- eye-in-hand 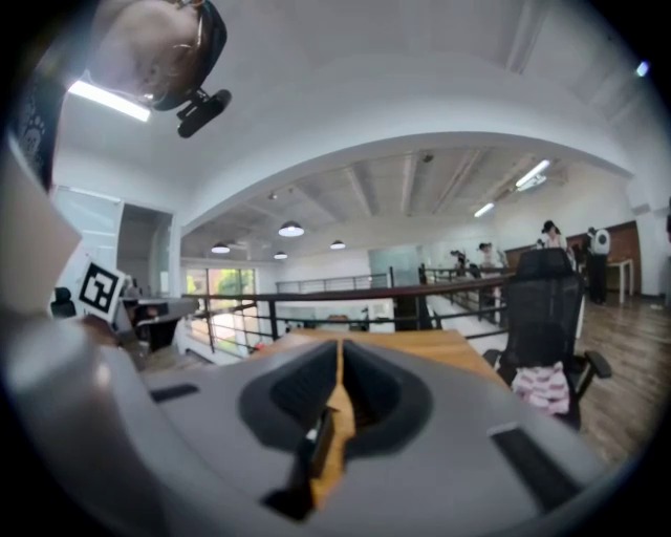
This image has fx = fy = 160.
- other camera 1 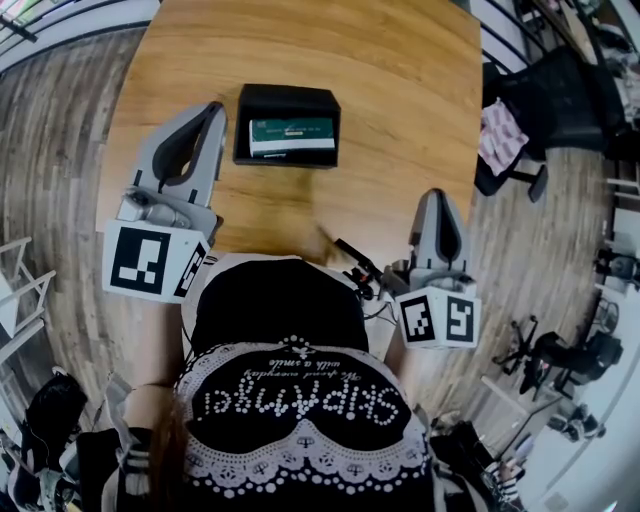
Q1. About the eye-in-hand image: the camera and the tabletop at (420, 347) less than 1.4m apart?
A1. yes

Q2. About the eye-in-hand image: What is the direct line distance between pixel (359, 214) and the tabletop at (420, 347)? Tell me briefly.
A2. It's about 6.21m.

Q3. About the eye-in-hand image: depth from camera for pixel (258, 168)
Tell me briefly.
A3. I'd say 1.47m.

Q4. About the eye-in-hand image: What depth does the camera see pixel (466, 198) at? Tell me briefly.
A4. It's 4.27m away.

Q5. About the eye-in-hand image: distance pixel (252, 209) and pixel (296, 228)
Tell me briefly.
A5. About 2.76m, straight-line.

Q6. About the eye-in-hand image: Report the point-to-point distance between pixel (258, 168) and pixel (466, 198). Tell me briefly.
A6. My estimate is 6.02m.

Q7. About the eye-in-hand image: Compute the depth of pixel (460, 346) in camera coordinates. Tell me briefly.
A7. About 0.54m.

